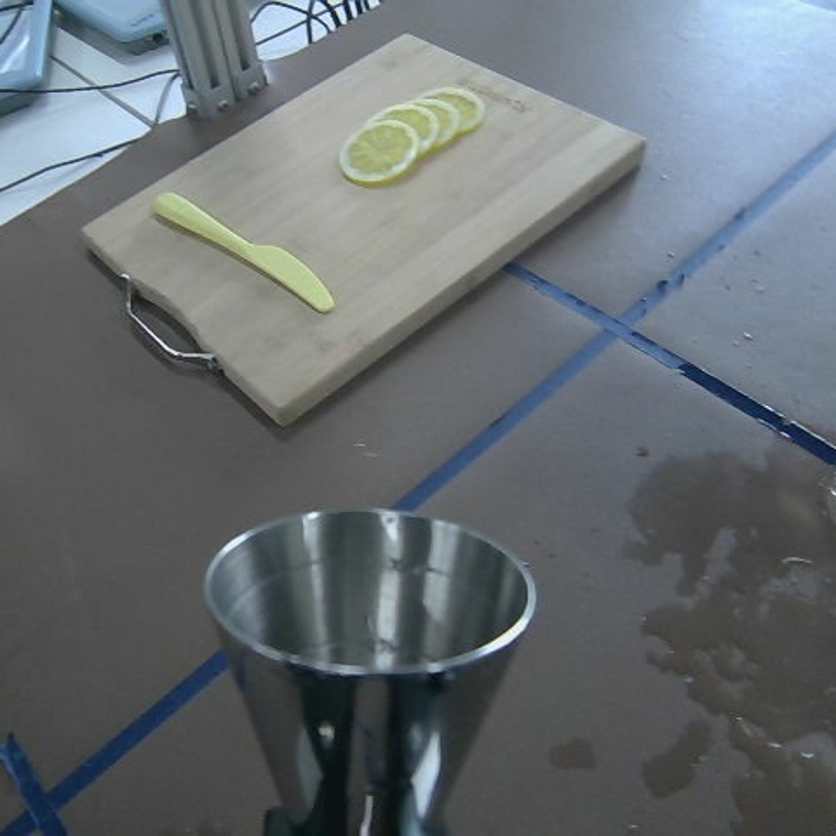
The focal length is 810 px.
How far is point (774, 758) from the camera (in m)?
0.330
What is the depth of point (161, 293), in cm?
53.1
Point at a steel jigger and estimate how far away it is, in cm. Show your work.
Pixel: (364, 683)
Edge pixels: (232, 673), (502, 673)
Span in pixels = 502 - 232 = 270 px
True span: about 5.7 cm
Depth = focal length * true span / span in pixels = 810 * 5.7 / 270 = 17.1 cm
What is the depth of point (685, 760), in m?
0.335
